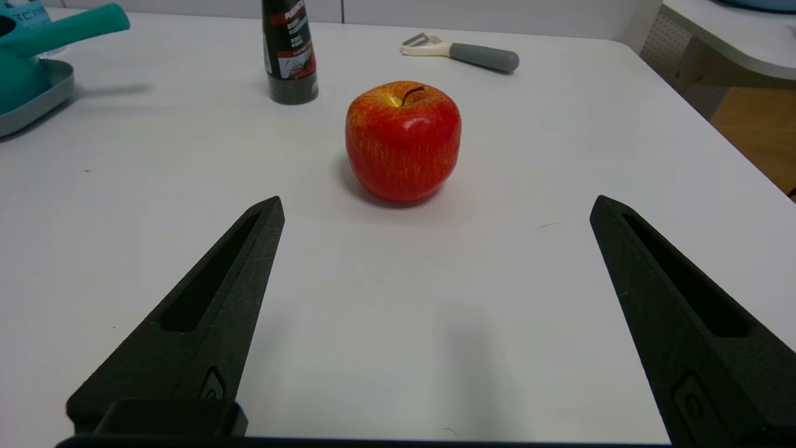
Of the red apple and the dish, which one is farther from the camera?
the dish

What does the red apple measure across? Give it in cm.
7.3 centimeters

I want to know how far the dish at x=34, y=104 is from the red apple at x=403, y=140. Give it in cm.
32.3 centimeters

